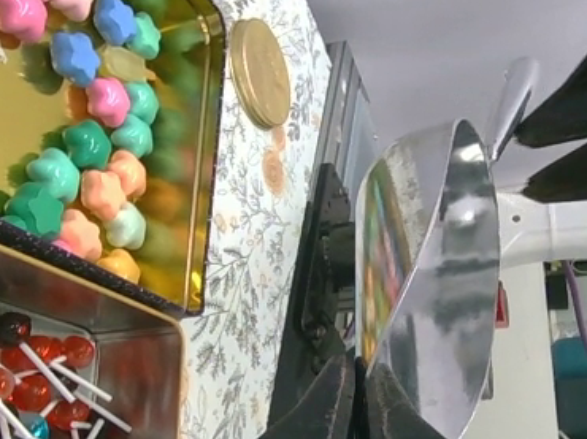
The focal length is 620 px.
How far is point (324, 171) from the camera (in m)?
0.62
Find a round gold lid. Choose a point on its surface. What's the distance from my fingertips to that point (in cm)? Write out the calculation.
Where the fingertips would meet: pixel (359, 371), depth ≈ 14.9 cm
Round gold lid: pixel (256, 59), depth ≈ 47.2 cm
Forward = object depth - fingertip depth = 47.2 - 14.9 = 32.3 cm
Right of the fingertips ≈ -8.2 cm
Down from the fingertips ≈ -19.8 cm
Total distance = √(forward² + right² + down²) = √(32.3² + (-8.2)² + (-19.8)²) = 38.8 cm
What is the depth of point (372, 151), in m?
0.81
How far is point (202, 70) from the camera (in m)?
0.33
